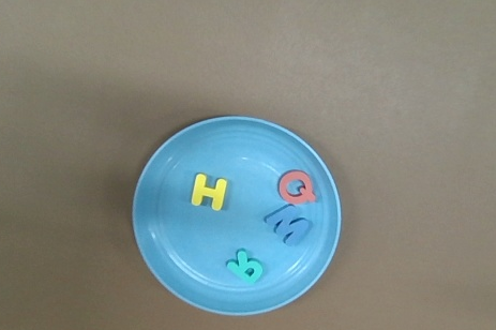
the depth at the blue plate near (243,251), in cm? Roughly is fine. About 42 centimetres.
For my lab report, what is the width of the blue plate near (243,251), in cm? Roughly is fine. About 20 centimetres.
